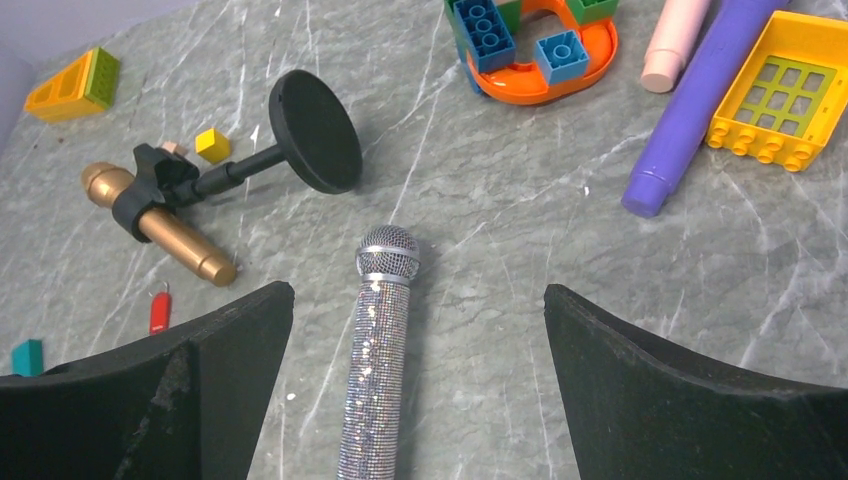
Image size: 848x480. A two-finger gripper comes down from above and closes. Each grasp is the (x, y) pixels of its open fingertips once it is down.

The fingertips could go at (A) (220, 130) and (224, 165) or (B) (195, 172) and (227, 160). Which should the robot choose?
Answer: A

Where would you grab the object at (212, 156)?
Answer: [[221, 126], [229, 165]]

